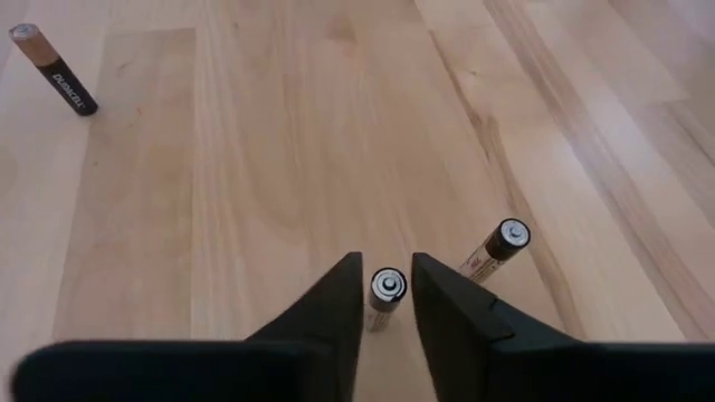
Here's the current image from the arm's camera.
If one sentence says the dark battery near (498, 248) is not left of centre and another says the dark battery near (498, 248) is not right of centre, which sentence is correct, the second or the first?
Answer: The first.
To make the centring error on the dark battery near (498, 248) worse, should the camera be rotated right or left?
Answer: Left.
